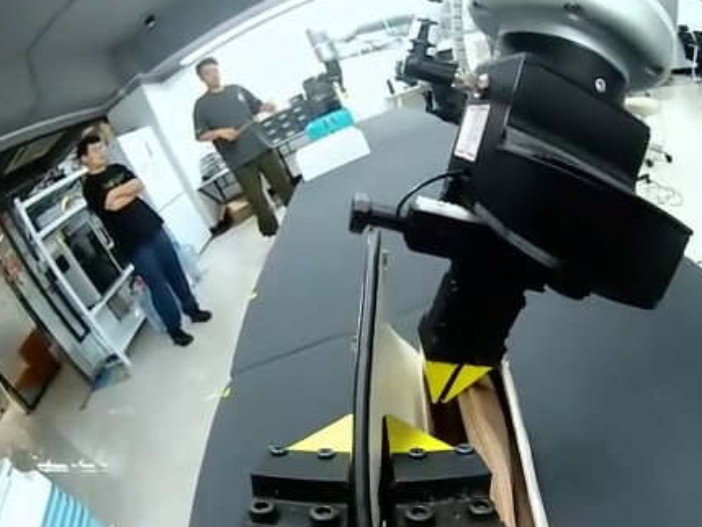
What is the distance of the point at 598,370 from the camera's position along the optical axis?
26.5cm

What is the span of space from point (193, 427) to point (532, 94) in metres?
2.145

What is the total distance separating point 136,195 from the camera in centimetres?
217.1

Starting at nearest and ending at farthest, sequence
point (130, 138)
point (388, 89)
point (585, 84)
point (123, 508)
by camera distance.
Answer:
point (585, 84) < point (123, 508) < point (130, 138) < point (388, 89)

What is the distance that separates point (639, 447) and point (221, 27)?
242.27 inches

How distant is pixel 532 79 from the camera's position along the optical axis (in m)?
0.094

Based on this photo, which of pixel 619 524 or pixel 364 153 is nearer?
pixel 619 524

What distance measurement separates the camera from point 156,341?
298.3 cm

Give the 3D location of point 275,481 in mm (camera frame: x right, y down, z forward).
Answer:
(-19, 51, 69)

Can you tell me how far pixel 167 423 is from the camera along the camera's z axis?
72.43 inches

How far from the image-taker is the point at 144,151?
13.822 feet

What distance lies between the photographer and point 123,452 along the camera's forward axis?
1.748 meters

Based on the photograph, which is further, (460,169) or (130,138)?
(130,138)

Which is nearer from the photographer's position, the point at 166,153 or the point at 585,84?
the point at 585,84

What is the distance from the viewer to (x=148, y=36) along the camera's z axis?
3.835m

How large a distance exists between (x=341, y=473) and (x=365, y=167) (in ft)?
4.090

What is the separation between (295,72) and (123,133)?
2942 mm

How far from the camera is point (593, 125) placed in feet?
0.320

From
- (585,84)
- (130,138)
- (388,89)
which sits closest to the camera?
(585,84)

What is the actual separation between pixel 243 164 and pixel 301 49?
111.67 inches

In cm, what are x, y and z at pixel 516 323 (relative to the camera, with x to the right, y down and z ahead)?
(19.3, 6.7, 36.8)

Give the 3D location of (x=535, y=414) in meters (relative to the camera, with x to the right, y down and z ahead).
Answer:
(0.171, 0.138, 0.266)

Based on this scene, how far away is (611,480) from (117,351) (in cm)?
357.2
